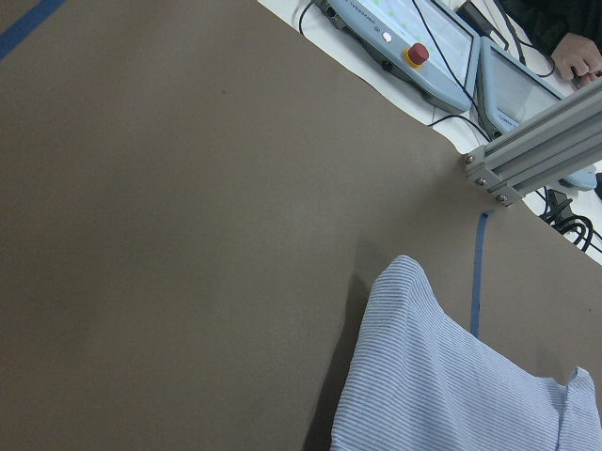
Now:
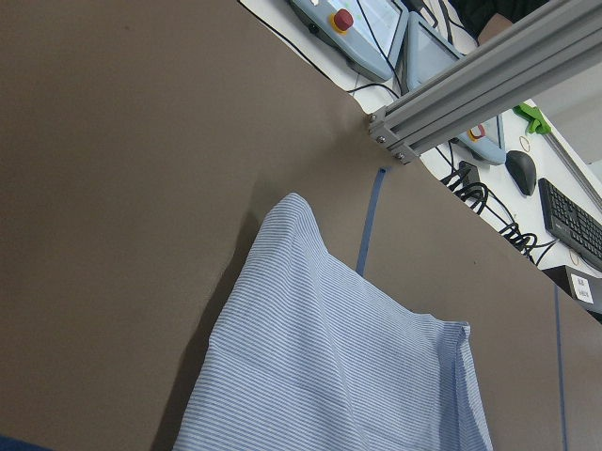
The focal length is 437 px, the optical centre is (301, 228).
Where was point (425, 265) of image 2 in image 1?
[540, 318]
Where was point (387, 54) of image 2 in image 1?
[463, 84]
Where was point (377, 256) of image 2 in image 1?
[489, 313]
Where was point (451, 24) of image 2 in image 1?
[522, 45]
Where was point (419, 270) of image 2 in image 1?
[534, 325]
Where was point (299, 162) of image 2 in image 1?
[399, 214]
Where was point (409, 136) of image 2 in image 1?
[513, 177]
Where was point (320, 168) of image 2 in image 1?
[421, 219]
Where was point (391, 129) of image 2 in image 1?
[493, 170]
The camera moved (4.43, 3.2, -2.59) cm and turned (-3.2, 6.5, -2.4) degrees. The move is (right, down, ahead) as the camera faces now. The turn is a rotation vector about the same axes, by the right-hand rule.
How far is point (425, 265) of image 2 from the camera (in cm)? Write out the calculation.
Match in image 1: (540, 318)
Lens distortion: small
Without the rotation = (540, 318) rotated by (3.2, -6.5, 2.4) degrees = (474, 297)
Parallax in x = 474 − 425 = 49 px
Pixels from centre = 474 − 301 = 173 px
Depth = (focal length × move right − pixels from centre × move ahead) / parallax = (437 × 4.43 − 173 × (-2.59)) / 49 = (1935.91 − (-448.07)) / 49 = 2383.98 / 49 = 48.7 cm
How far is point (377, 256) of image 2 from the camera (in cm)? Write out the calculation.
Match in image 1: (489, 313)
Lens distortion: small
Without the rotation = (489, 313) rotated by (3.2, -6.5, 2.4) degrees = (428, 291)
Parallax in x = 428 − 377 = 51 px
Pixels from centre = 428 − 301 = 127 px
Depth = (focal length × move right − pixels from centre × move ahead) / parallax = (437 × 4.43 − 127 × (-2.59)) / 51 = (1935.91 − (-328.93)) / 51 = 2264.84 / 51 = 44.4 cm
